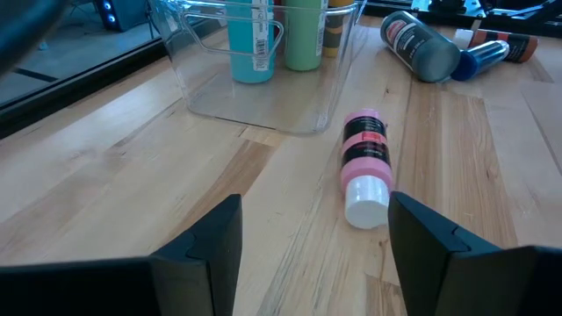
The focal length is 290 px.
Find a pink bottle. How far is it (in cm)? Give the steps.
Position in the image: (365, 159)
Edge pixels: (342, 168), (390, 168)
Size in pixels = 390 - 342 = 48 px
True size: about 3.1 cm
Distance = focal length * true size / size in pixels = 290 * 3.1 / 48 = 18.7 cm
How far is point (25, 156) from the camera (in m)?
0.236
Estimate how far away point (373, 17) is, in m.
0.567
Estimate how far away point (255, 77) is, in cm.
23.6
